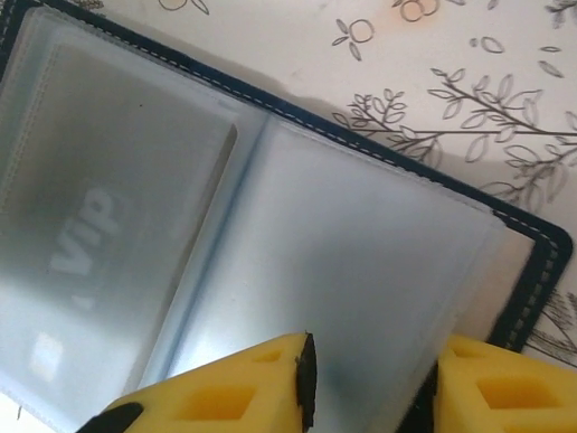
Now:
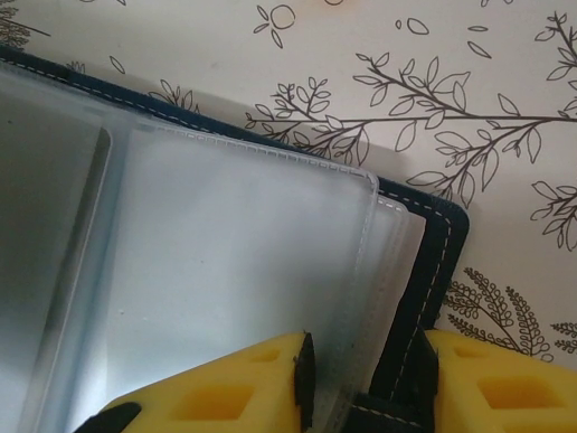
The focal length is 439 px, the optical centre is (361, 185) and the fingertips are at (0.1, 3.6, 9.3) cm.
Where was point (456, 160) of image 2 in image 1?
[524, 172]
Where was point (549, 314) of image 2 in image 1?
out of view
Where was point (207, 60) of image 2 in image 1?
[287, 69]
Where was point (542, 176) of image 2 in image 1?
out of view
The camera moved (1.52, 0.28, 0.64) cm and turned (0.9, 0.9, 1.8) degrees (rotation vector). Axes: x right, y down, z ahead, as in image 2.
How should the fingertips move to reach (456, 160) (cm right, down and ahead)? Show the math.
In image 1: (524, 172)
Lens distortion: small
Without the rotation = (524, 172) rotated by (-0.9, -0.9, -1.8) degrees = (516, 174)
Disparity in x = 516 - 456 = 60 px
Pixels from centre = 516 - 361 = 155 px
Depth = (focal length * move right - pixels from centre * move ahead) / disparity = (439 * 1.52 - 155 * 0.64) / 60 = (667.28 - 99.2) / 60 = 568.08 / 60 = 9.5 cm
Right of the camera = (x - centre x) * depth / focal length = (456 - 361) * 9.5 / 439 = 2.1 cm
Down from the camera = (y - centre y) * depth / focal length = (160 - 185) * 9.5 / 439 = -0.5 cm
From the fingertips = (right, down, depth) - fingertips = (2.1, -0.5, 9.5) - (0.1, 3.6, 9.3) = (2.0, -4.1, 0.2) cm
Would the fingertips close on that exact spot? no
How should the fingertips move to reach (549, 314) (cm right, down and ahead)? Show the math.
In image 1: out of view, so can't triangulate
Depth ≈ 9.1 cm
Right of the camera = (x - centre x) * depth / focal length = (549 - 361) * 9.1 / 439 = 3.9 cm
Down from the camera = (y - centre y) * depth / focal length = (314 - 185) * 9.1 / 439 = 2.7 cm
From the fingertips = (right, down, depth) - fingertips = (3.9, 2.7, 9.1) - (0.1, 3.6, 9.3) = (3.8, -0.9, -0.2) cm
Would the fingertips close on that exact spot? maybe
